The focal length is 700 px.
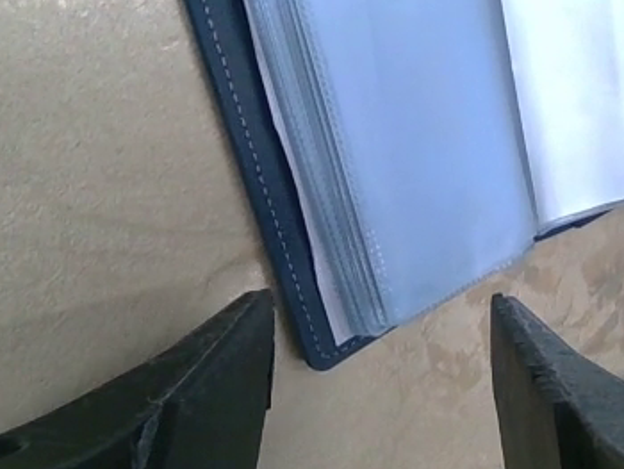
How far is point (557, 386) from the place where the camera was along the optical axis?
0.298 feet

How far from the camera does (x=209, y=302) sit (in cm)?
17.5

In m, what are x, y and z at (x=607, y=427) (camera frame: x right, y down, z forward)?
(0.034, 0.022, 0.077)

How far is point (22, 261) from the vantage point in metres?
0.154

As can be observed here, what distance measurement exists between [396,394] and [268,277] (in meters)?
0.058

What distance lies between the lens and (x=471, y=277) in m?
0.197

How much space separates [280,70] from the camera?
0.539ft

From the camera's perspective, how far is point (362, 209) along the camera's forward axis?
7.02 inches

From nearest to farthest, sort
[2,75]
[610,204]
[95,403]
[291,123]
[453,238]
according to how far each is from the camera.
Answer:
[95,403]
[2,75]
[291,123]
[453,238]
[610,204]

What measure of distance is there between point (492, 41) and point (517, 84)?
0.051 feet

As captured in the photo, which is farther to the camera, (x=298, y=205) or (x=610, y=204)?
(x=610, y=204)

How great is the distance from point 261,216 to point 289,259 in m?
0.013

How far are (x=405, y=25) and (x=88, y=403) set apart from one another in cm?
11.9

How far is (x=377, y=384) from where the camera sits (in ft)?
0.670

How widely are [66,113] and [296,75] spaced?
5.1 centimetres

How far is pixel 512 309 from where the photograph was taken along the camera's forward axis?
0.423 ft

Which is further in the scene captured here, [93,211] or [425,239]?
[425,239]

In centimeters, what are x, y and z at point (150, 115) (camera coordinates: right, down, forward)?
(-3.5, -2.7, 16.0)

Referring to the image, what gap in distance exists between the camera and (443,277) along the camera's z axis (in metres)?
0.193

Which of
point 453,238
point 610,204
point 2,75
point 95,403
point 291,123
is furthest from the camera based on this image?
point 610,204

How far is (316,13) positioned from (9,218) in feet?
0.261

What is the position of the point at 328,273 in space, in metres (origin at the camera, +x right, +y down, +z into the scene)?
(0.005, 0.010, 0.181)
